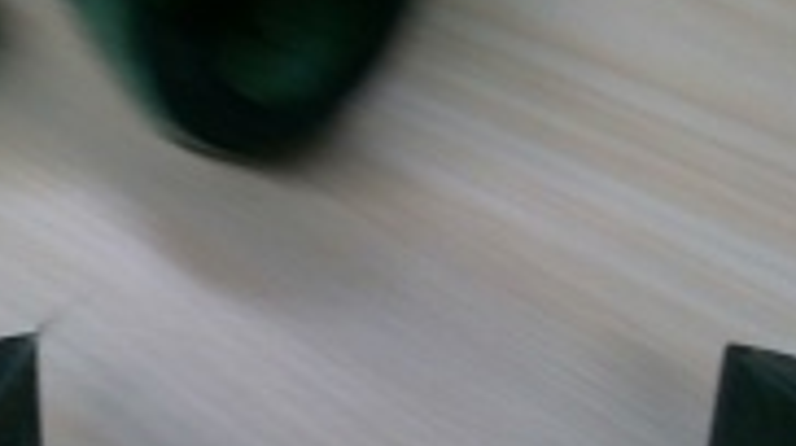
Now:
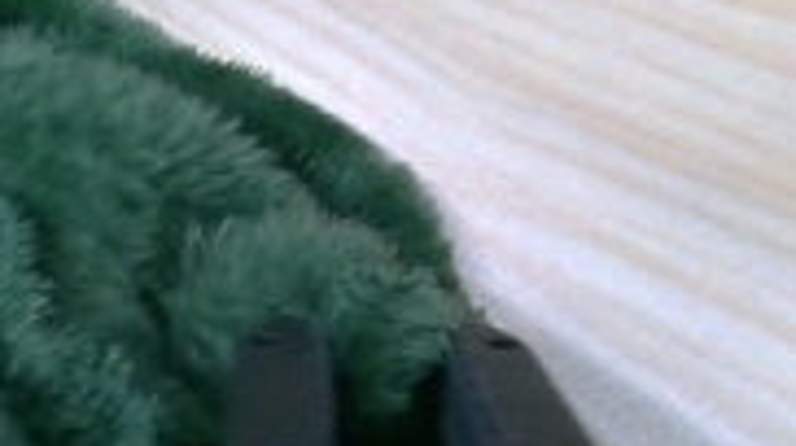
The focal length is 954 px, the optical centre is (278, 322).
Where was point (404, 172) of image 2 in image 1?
out of view
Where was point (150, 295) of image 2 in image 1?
out of view
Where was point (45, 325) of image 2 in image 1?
out of view
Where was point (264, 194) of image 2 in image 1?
out of view
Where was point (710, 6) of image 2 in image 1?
out of view
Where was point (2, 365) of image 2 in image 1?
out of view
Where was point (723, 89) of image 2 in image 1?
out of view
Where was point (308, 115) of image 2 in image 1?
out of view
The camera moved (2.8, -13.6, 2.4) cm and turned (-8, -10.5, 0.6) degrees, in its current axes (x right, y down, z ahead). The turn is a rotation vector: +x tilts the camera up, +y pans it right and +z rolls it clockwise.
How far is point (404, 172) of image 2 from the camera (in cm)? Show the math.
Match in image 1: out of view, so can't triangulate
Depth by eye ≈ 14.8 cm
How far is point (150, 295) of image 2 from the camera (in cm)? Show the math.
Match in image 1: out of view, so can't triangulate
Depth by eye ≈ 10.8 cm
